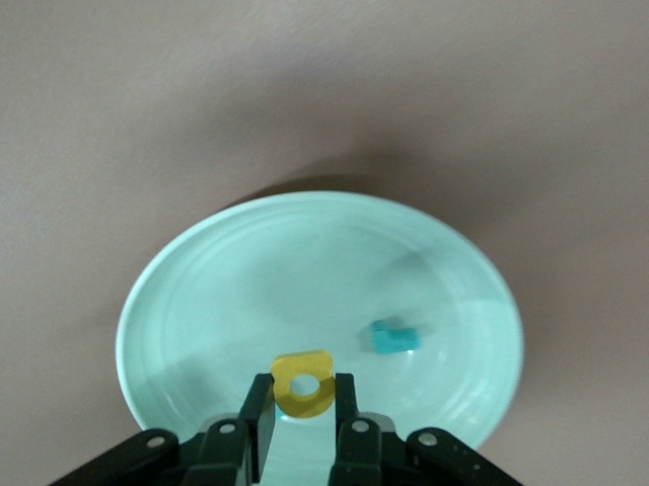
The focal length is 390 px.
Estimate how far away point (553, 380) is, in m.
0.232
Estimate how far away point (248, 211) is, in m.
0.157
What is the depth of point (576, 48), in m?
0.161
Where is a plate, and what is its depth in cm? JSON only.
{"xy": [294, 272], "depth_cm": 19.0}
